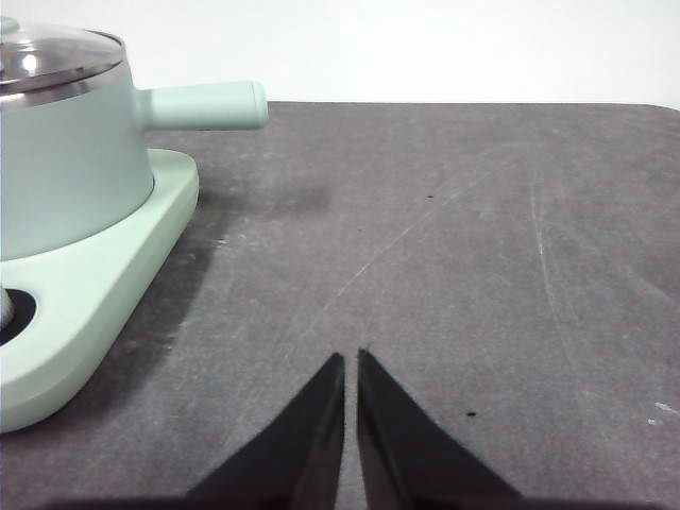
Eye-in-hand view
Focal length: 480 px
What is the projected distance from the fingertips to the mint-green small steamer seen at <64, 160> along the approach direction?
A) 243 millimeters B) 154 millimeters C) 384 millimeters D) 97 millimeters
B
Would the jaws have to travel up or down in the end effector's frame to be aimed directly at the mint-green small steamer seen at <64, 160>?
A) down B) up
B
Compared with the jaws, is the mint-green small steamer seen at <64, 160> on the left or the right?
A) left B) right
A
